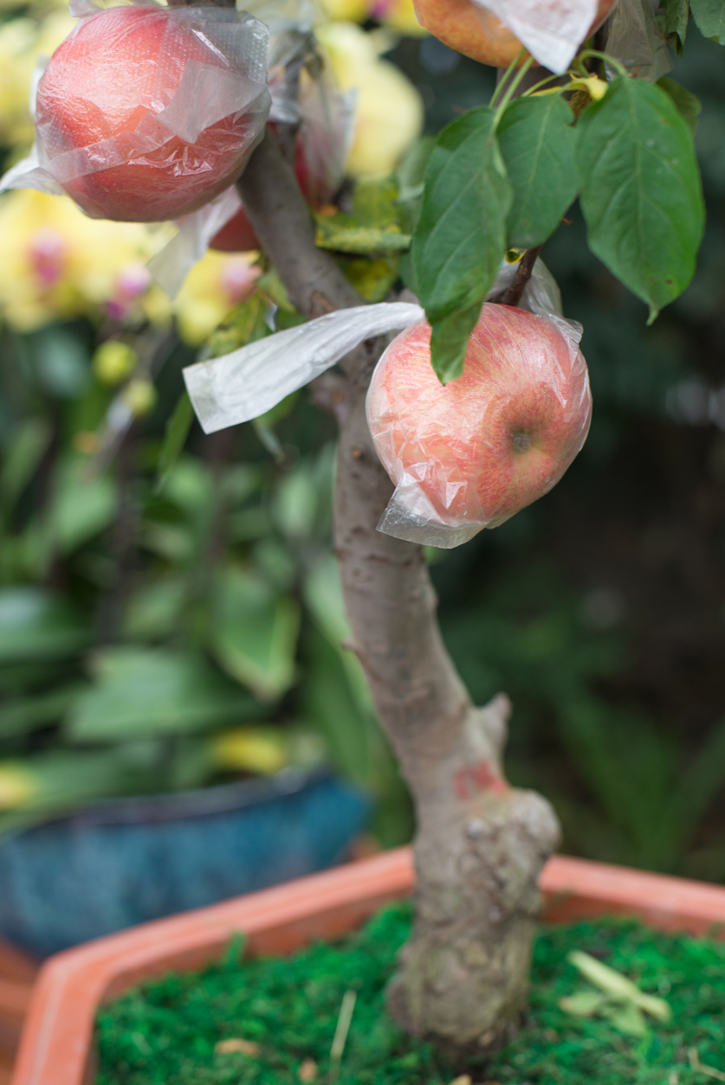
A gripper closing on the white plastic strip at (284, 362) needs an opening of about 2.2cm.
The span of the green leaf at (460, 234) along its longest direction is 8.2cm.
The estimate for the length of the apple wrapped in plastic bag at (425, 417) is 13.7cm.
Judging from the image, the yellow flower at (373, 101) is about 9.6cm long.
Going straight from the green leaf at (460, 234) to the white plastic strip at (284, 362) covers 11.2cm.
